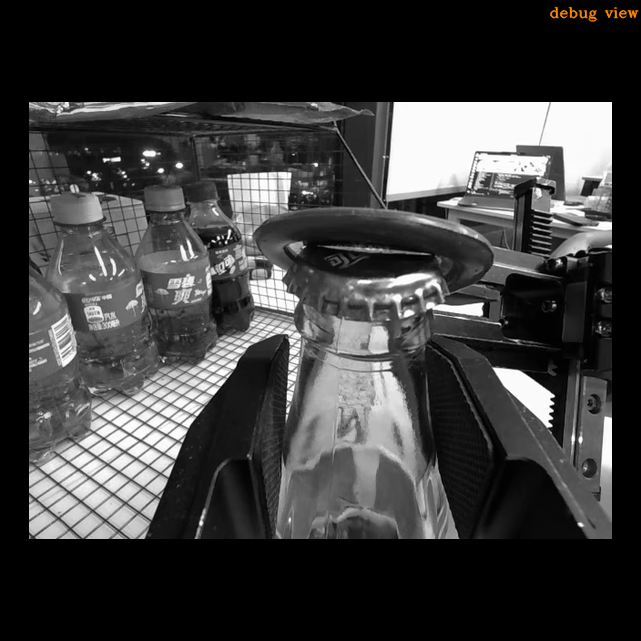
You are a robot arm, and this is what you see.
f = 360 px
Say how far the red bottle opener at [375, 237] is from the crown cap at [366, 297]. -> 11 mm
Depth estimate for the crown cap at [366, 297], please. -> 70 mm
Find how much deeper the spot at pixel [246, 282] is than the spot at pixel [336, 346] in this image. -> 314 mm
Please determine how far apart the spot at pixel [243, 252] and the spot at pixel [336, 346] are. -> 323 mm
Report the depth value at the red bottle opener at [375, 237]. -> 69 mm
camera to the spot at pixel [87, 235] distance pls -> 255 mm
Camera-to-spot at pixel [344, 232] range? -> 69 mm
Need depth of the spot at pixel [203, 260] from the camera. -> 322 mm
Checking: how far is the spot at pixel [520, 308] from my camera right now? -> 122 mm
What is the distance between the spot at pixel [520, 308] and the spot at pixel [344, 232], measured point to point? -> 84 mm
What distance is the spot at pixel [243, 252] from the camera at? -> 382 mm
